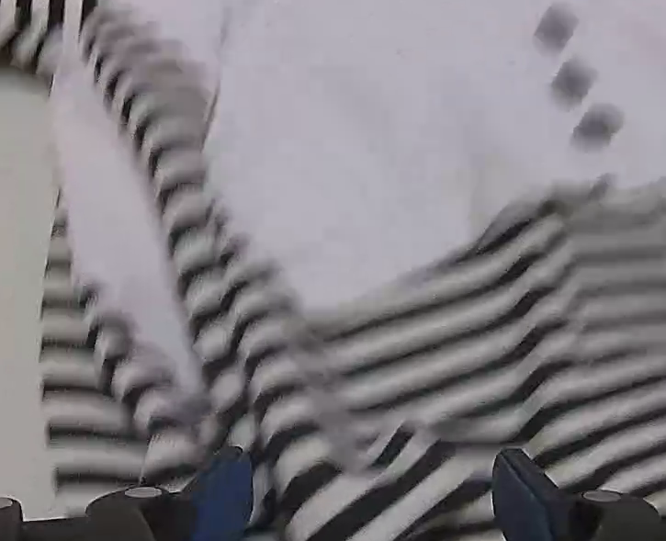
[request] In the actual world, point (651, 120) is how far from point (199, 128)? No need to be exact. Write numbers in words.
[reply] twenty-three centimetres
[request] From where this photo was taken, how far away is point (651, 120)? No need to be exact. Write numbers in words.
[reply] thirty-three centimetres
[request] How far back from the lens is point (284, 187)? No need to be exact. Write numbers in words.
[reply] twenty-seven centimetres
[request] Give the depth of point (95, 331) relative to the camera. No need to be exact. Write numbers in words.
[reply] twenty-three centimetres
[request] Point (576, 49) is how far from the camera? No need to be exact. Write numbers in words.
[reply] thirty-four centimetres
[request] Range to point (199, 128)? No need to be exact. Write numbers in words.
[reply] twenty-seven centimetres
